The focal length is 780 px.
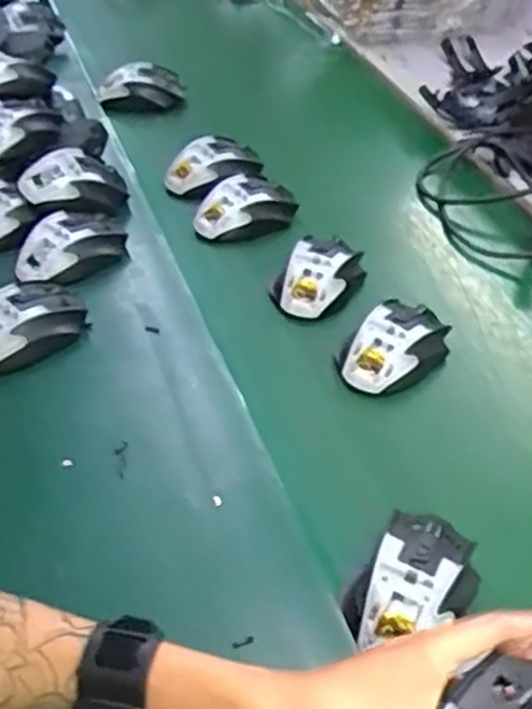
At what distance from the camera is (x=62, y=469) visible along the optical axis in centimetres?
58.2

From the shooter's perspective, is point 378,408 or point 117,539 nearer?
point 117,539

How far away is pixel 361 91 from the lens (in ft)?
4.515

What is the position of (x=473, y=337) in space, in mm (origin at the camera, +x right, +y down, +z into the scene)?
(191, -15, 737)

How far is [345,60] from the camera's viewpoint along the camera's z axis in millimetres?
1320

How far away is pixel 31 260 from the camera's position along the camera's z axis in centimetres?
74.8

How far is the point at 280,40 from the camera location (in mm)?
1401

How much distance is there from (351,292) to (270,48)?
32.75 inches

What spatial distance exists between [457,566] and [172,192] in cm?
55.4

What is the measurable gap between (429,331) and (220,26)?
936 millimetres

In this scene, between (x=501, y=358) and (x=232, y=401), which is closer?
(x=232, y=401)

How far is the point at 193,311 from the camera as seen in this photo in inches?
28.58

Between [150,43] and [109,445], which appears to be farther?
[150,43]

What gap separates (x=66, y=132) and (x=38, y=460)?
0.433 m

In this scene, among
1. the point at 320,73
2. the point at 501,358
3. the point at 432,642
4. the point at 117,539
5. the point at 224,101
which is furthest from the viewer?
the point at 224,101

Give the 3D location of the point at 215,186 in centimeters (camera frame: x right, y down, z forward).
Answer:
(-5.6, -18.1, 85.9)

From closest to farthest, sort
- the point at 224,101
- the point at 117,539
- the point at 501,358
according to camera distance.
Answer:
the point at 117,539 → the point at 501,358 → the point at 224,101

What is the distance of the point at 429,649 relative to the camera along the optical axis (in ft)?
1.189

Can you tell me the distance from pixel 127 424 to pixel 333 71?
0.953 metres

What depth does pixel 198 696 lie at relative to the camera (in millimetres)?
362

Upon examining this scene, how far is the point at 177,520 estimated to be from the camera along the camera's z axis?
56.4 centimetres

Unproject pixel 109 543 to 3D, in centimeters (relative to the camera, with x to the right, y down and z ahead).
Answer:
(-11.3, 13.6, 54.8)

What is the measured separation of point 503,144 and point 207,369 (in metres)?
0.510
